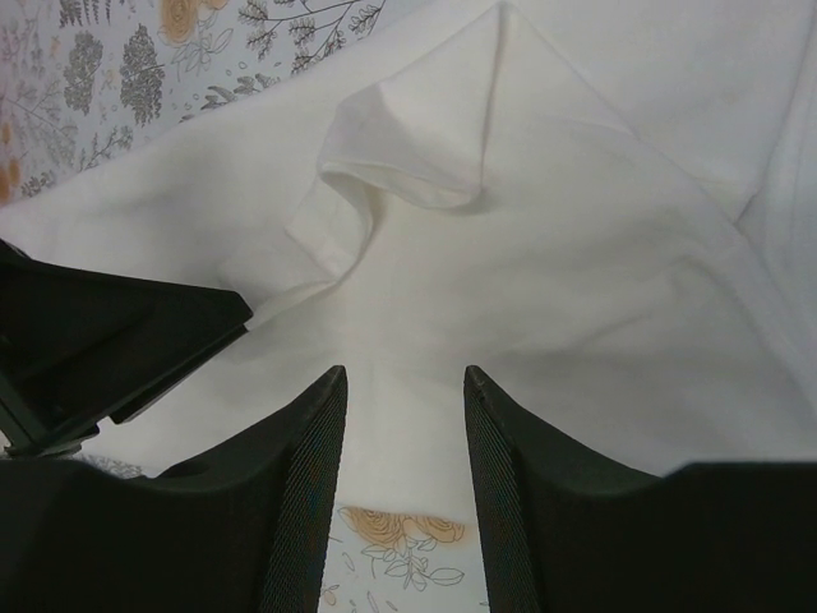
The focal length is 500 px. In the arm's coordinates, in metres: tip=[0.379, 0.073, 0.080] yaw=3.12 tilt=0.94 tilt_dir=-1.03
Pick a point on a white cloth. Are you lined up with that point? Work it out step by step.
White cloth: pixel (540, 169)
Going straight down, the gripper lands at: (497, 345)
Error right in the image ~ 0.015 m
Error up in the image ~ 0.067 m
Image right, in the arm's axes = (cos(yaw), sin(yaw)) = (cos(3.12), sin(3.12)) = (-1.000, 0.022)
Image up, in the arm's axes = (-sin(yaw), cos(yaw)) = (-0.022, -1.000)
Move = error right * image right + error up * image up = 0.015 * (-1.000, 0.022) + 0.067 * (-0.022, -1.000) = (-0.016, -0.067) m
New position = tip + move = (0.379, 0.073) + (-0.016, -0.067) = (0.363, 0.006) m
Distance to move = sqrt((-0.016)**2 + (-0.067)**2) = 0.069 m
Lined up (within 0.02 m)? 0.069 >= 0.02, so no
